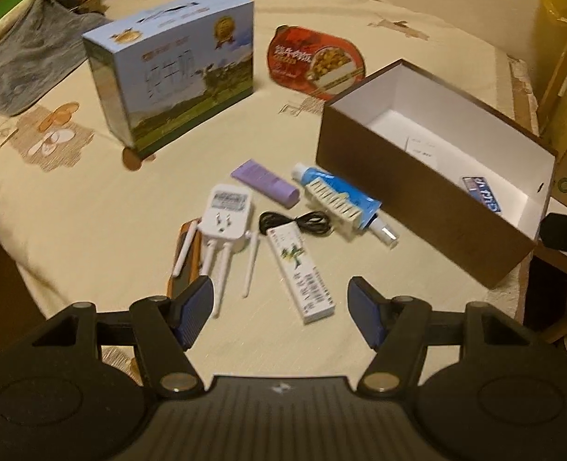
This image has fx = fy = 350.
- nearer of the spot at pixel (x=328, y=92) and the spot at pixel (x=383, y=74): the spot at pixel (x=383, y=74)
- farther from lens, the spot at pixel (x=428, y=248) or the spot at pixel (x=447, y=156): the spot at pixel (x=447, y=156)
- the spot at pixel (x=486, y=101) distance from lens: 70.7 cm
- viewer distance to the spot at pixel (x=519, y=201): 52.0 cm
- camera-to-spot at pixel (x=274, y=213) distance: 46.3 cm
- est. distance the spot at pixel (x=519, y=201) to the spot at pixel (x=383, y=74): 33.9 cm
